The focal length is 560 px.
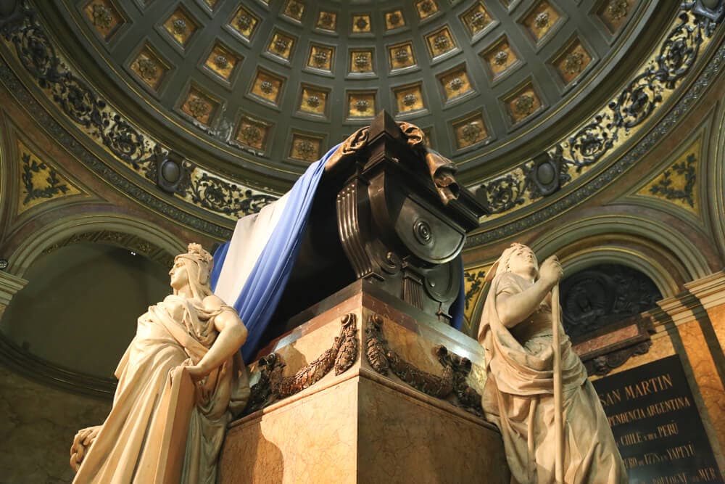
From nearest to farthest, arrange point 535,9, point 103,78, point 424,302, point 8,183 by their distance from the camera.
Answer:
point 424,302, point 8,183, point 103,78, point 535,9

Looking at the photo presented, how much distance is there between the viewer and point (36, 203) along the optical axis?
22.9ft

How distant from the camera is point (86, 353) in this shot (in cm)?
832

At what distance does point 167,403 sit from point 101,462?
1.06ft

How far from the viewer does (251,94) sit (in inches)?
417

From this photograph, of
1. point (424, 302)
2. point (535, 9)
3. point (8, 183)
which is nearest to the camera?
point (424, 302)

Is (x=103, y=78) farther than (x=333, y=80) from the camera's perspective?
No

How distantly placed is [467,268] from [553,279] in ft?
22.3

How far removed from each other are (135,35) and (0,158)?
3.53 meters

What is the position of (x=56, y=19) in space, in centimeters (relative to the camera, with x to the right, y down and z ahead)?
(-417, -302, 759)

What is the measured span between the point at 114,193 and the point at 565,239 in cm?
657

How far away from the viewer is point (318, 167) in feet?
10.5

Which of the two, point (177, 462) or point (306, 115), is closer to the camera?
point (177, 462)

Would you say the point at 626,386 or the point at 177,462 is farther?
the point at 626,386

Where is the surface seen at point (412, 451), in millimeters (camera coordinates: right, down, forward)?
(188, 781, 2078)

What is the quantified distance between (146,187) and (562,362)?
733cm

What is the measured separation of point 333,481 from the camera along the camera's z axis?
191 centimetres

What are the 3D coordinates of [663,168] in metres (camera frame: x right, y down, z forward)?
(3.95, -0.96, 7.31)

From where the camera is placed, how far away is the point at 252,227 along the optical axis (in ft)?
12.1

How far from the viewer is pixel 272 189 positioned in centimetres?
996

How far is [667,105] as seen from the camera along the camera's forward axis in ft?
24.2

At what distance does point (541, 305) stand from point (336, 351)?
1010 mm

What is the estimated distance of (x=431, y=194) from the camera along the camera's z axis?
10.6ft
